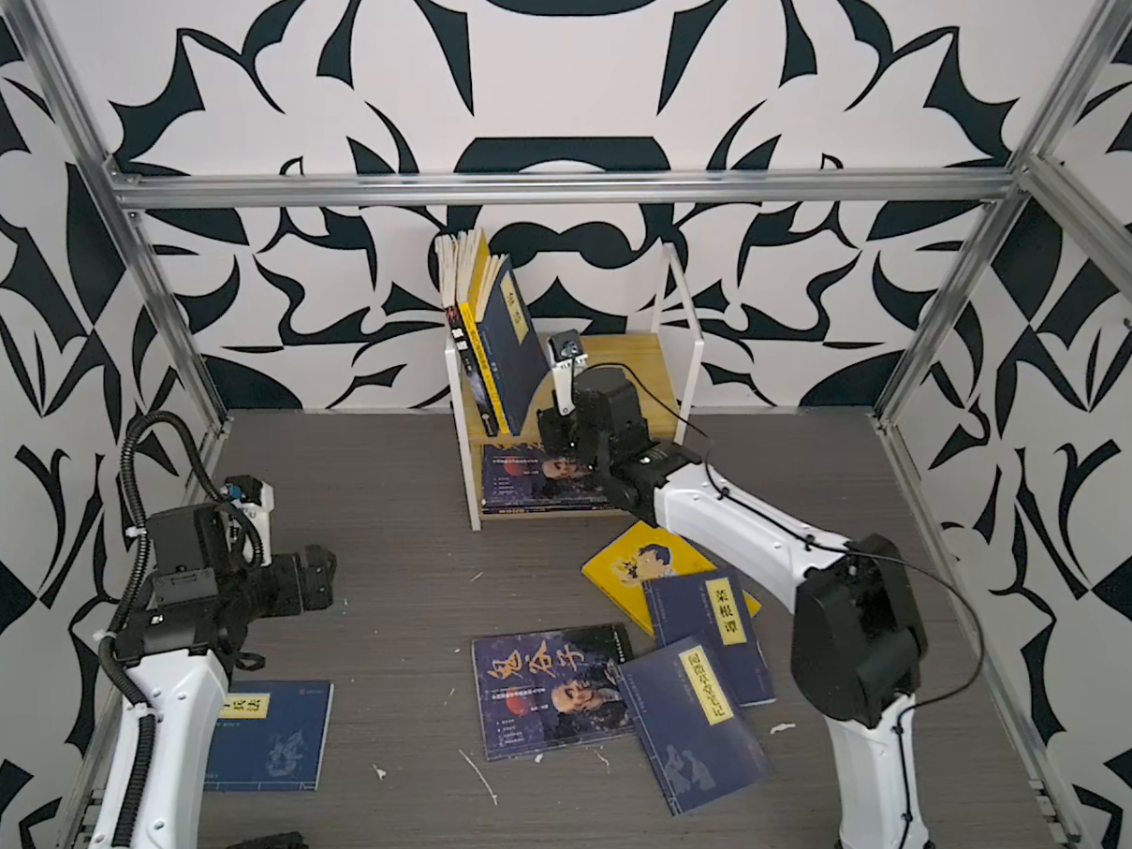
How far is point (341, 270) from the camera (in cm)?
107.3
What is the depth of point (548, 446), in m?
0.858
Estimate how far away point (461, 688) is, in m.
0.923
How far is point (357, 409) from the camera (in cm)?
127.5
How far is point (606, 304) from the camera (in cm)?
113.0
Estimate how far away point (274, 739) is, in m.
0.870
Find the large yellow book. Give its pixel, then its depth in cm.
(476, 268), 81.7 cm
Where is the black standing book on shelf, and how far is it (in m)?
(448, 279), 0.799 m
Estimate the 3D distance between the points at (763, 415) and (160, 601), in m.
1.025
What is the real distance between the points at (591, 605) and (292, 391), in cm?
65.4
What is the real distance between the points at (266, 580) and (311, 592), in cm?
5.1
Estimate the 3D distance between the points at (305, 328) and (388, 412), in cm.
20.1
